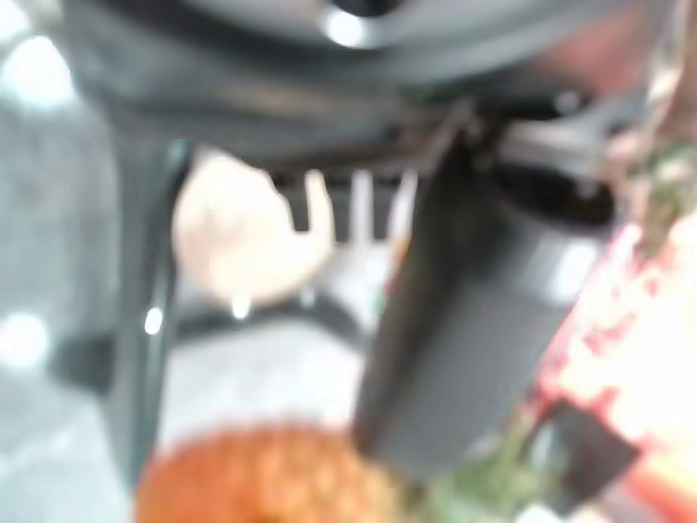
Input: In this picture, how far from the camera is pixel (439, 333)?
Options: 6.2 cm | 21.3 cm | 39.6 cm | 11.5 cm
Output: 6.2 cm
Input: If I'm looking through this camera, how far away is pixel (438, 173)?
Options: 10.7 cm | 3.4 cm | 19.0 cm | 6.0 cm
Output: 6.0 cm
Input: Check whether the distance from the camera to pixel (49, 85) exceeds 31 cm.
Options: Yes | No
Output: No
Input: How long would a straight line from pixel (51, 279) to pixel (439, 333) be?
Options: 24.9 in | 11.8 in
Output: 11.8 in
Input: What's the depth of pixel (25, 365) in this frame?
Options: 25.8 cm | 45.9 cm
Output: 25.8 cm
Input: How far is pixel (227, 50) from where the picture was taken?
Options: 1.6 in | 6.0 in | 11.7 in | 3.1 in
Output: 1.6 in
